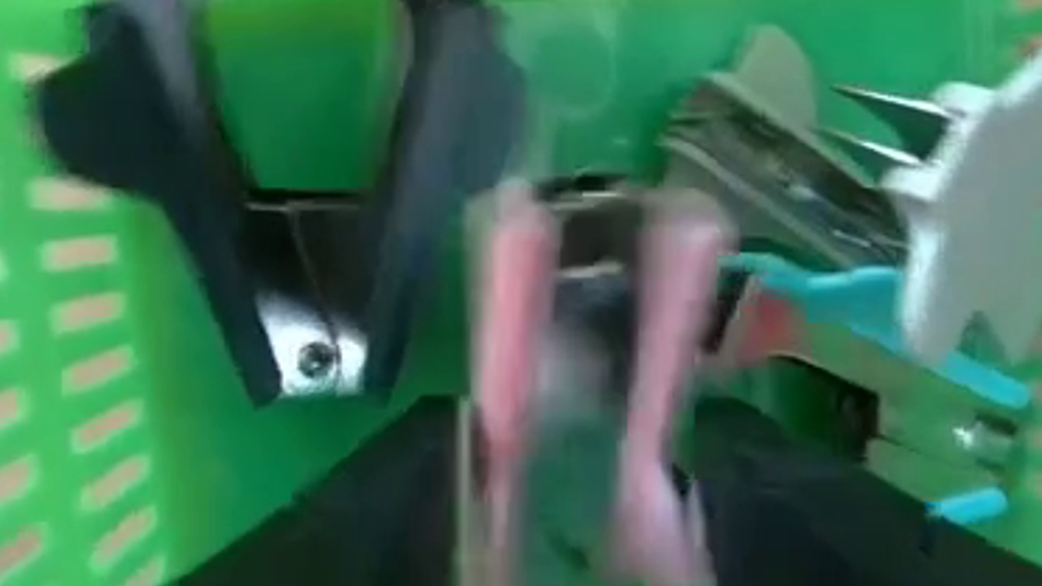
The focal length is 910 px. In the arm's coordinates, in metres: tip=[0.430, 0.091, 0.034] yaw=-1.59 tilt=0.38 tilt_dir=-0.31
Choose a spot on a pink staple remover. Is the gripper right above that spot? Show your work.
Pink staple remover: at (575, 391)
Where the gripper would land: (584, 455)
Gap right in the picture ≈ -0.002 m
Gap up in the picture ≈ 0.009 m
Picture right, in the arm's axes = (cos(yaw), sin(yaw)) = (cos(-1.59), sin(-1.59)) = (-0.019, -1.000)
Picture up, in the arm's axes = (-sin(yaw), cos(yaw)) = (1.000, -0.019)
Move = gap right × picture right + gap up × picture up = -0.002 × (-0.019, -1.000) + 0.009 × (1.000, -0.019) = (0.009, 0.002) m
New position = tip + move = (0.430, 0.091) + (0.009, 0.002) = (0.439, 0.093) m
Distance to move = √(0.009² + 0.002²) = 0.009 m
Lined up (within 0.02 m)? 0.009 < 0.02, so yes
